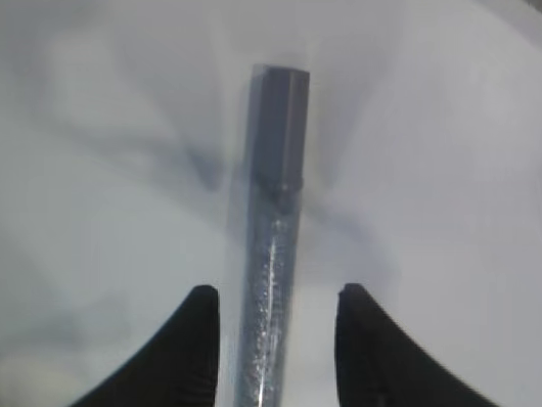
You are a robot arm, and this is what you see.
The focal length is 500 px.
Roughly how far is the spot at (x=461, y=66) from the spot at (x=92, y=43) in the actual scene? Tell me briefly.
It comes to 103 millimeters.
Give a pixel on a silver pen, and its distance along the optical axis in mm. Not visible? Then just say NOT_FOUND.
(x=273, y=298), 153 millimeters
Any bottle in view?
no
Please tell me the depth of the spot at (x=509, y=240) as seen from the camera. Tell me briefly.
Roughly 155 millimeters.
